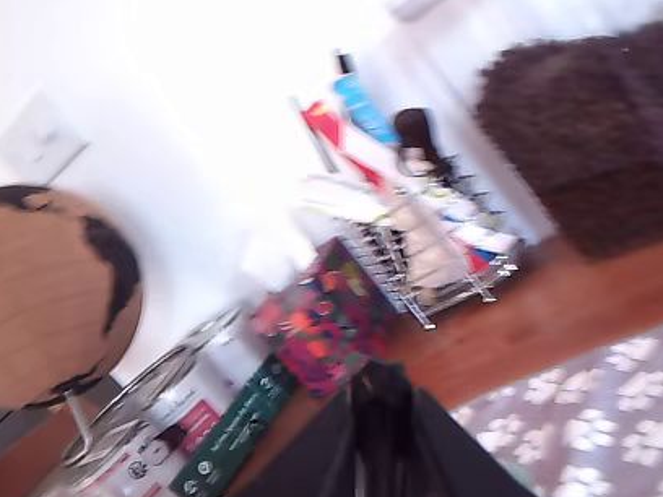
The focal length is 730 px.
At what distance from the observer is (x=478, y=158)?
70.3 centimetres

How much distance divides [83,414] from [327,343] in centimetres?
34.4

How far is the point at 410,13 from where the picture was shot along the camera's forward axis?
564 mm

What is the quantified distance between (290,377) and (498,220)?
13.75 inches

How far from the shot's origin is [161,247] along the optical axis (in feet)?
3.23

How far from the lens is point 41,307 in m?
0.78

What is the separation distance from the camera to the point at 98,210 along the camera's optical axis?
85.0cm

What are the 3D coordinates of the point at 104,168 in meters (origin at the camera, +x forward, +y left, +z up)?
(0.953, 0.287, 0.102)

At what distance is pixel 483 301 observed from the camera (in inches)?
27.91

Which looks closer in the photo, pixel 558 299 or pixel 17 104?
pixel 558 299

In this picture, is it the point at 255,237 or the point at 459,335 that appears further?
the point at 255,237

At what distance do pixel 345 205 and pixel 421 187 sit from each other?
8.5 cm

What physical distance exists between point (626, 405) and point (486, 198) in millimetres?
314

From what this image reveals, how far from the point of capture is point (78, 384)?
825 mm

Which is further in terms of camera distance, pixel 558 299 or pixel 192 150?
pixel 192 150

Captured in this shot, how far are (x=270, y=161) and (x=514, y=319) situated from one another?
34.7cm

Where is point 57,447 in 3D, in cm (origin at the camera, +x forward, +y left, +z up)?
(101.0, 36.7, -26.8)

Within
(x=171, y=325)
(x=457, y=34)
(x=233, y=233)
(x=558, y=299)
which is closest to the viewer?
(x=558, y=299)

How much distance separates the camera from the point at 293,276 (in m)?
0.81

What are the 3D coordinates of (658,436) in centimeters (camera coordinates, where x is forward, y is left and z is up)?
(37.8, -17.2, -9.9)

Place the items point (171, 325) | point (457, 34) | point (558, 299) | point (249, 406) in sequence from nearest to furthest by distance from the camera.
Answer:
point (558, 299) < point (457, 34) < point (249, 406) < point (171, 325)

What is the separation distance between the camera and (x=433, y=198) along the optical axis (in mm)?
675

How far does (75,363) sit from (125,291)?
3.62 inches
